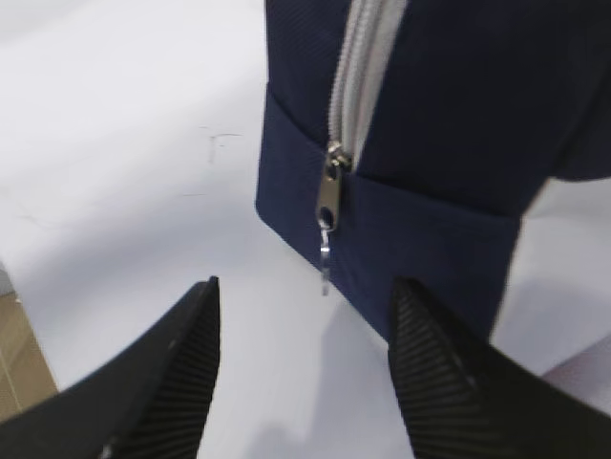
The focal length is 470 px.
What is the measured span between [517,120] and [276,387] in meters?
0.144

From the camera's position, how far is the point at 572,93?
10.1cm

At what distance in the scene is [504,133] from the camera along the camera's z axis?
0.112 metres

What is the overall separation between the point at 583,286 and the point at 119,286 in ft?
0.760

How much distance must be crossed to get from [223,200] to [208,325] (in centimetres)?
19.0

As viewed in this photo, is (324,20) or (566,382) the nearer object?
(324,20)

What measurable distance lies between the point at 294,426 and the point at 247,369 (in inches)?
1.29

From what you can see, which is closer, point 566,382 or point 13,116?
point 566,382

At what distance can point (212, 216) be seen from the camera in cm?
28.0

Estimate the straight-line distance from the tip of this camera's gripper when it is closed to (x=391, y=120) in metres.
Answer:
0.055

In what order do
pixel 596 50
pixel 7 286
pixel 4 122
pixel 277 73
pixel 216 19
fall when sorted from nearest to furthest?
pixel 596 50, pixel 277 73, pixel 7 286, pixel 4 122, pixel 216 19

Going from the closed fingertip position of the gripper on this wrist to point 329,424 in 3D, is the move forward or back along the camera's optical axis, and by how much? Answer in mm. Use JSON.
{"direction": "forward", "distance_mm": 64}

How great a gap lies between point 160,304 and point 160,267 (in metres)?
0.025

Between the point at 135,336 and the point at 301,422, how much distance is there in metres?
0.090

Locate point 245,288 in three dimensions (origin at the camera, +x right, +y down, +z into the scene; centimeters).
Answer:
(-3.2, 3.9, 23.9)

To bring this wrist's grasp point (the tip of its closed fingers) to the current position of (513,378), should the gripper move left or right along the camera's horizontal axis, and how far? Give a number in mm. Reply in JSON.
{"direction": "right", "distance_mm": 34}

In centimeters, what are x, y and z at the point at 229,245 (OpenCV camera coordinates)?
(-4.4, 1.9, 26.1)

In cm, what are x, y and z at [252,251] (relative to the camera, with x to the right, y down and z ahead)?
(-3.0, 2.2, 25.7)

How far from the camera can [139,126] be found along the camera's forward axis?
35.8cm

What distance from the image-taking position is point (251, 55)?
0.437 metres

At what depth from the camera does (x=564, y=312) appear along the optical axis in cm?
21.8

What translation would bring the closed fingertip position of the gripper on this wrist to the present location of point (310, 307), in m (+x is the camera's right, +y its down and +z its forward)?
(0.003, 0.021, 0.106)

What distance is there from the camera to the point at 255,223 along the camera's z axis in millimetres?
273

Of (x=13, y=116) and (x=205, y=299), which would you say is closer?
(x=205, y=299)

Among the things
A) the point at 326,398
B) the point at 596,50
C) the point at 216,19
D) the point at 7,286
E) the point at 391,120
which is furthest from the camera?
the point at 216,19

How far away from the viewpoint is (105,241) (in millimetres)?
270

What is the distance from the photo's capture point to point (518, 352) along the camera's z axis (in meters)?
0.204
